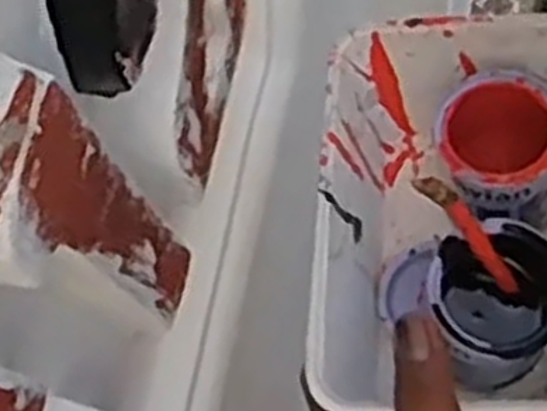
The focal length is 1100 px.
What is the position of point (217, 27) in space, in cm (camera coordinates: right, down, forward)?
(-2.2, -7.1, 44.8)

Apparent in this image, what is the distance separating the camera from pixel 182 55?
0.397 meters

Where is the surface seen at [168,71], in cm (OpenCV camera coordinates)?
(-3.7, -4.8, 39.9)

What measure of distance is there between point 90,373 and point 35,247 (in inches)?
5.78

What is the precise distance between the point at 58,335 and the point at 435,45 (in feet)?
0.677

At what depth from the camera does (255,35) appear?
0.538m

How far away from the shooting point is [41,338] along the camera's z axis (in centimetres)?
36.2

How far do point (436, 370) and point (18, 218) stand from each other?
174 millimetres

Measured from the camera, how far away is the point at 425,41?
0.476m

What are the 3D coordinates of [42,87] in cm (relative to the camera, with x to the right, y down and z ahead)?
(-5.6, -2.9, 27.8)

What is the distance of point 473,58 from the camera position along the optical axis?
0.480 m

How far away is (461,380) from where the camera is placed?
46.6cm

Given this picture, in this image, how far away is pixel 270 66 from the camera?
0.544m

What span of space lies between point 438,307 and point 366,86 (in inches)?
4.76

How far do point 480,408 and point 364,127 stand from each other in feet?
0.516

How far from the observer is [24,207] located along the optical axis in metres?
0.279

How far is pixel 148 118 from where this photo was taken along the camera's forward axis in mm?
408
